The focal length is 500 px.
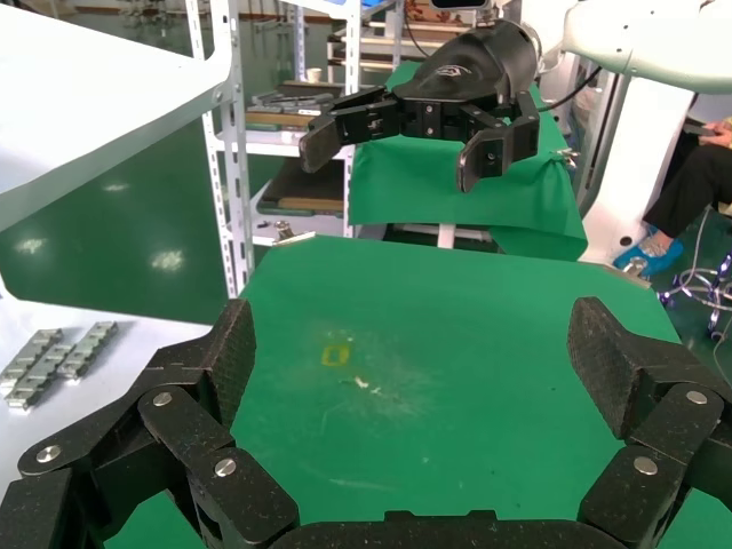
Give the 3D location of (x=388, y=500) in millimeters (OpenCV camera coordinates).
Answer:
(20, 202, 440)

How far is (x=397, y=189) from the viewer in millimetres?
1379

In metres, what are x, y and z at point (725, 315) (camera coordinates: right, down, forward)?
(1.569, 0.178, 2.122)

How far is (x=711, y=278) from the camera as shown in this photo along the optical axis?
222.0 centimetres

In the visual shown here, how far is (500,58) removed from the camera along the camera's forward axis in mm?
356

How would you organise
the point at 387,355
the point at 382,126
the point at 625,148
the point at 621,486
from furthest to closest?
the point at 625,148 > the point at 387,355 > the point at 382,126 > the point at 621,486

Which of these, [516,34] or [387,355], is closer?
[516,34]

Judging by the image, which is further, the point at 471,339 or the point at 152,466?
the point at 471,339

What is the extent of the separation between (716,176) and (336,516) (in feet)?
5.92

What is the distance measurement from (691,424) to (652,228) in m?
2.06

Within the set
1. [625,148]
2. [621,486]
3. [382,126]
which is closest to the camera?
[621,486]

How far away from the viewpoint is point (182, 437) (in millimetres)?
94

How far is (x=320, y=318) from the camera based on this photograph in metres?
0.65

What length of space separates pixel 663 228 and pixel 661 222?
23mm

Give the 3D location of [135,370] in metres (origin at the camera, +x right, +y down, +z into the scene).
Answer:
(-0.319, 0.133, 0.691)

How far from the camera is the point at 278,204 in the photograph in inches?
68.08

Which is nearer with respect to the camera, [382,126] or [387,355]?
[382,126]

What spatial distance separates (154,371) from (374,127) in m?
0.26

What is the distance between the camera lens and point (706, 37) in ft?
1.58

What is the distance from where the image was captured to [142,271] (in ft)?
6.74

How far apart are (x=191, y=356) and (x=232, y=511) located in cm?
5.5

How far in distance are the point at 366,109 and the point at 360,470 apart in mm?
323

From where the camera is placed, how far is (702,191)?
1682 millimetres
